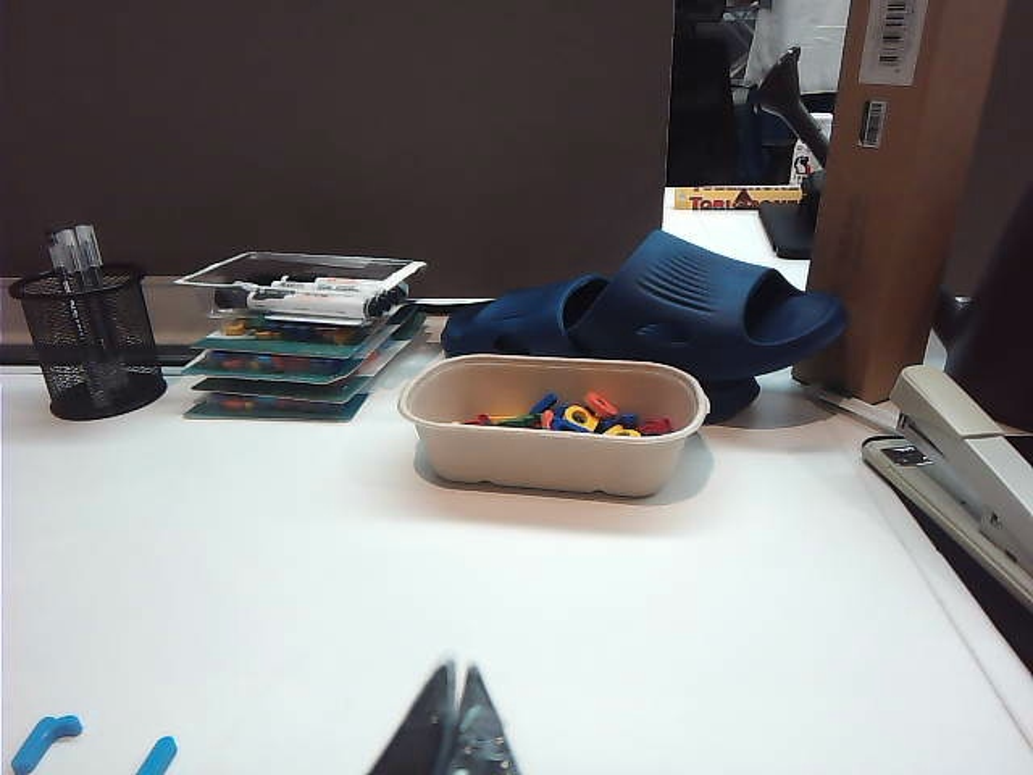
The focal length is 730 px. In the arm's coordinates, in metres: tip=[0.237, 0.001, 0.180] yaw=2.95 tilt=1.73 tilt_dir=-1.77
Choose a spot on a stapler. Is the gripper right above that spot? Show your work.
Stapler: at (961, 459)
Going straight down, the gripper lands: below the picture
Gap right in the picture ~ 0.232 m
Gap up in the picture ~ 0.279 m
Picture right, in the arm's axes = (cos(yaw), sin(yaw)) = (cos(2.95), sin(2.95)) = (-0.982, 0.190)
Picture up, in the arm's axes = (-sin(yaw), cos(yaw)) = (-0.190, -0.982)
Move = gap right * picture right + gap up * picture up = 0.232 * (-0.982, 0.190) + 0.279 * (-0.190, -0.982) = (-0.281, -0.230) m
Goal = tip + move = (0.237, 0.001) + (-0.281, -0.230) = (-0.044, -0.229) m
Distance to move = sqrt((-0.281)**2 + (-0.230)**2) = 0.363 m
Lined up (within 0.02 m)? 0.363 >= 0.02, so no
